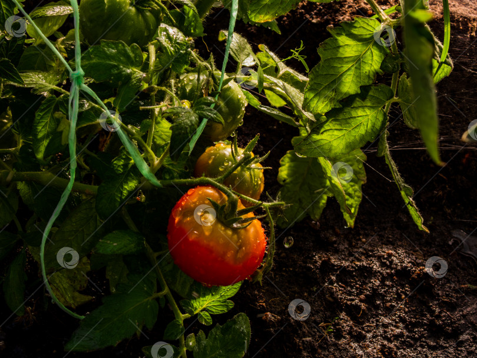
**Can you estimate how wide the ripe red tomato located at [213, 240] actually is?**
6.7 cm

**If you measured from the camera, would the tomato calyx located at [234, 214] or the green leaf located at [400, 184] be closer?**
the tomato calyx

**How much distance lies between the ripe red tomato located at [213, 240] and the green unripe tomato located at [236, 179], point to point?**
6.2 cm

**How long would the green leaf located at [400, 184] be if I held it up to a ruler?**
7.9 cm

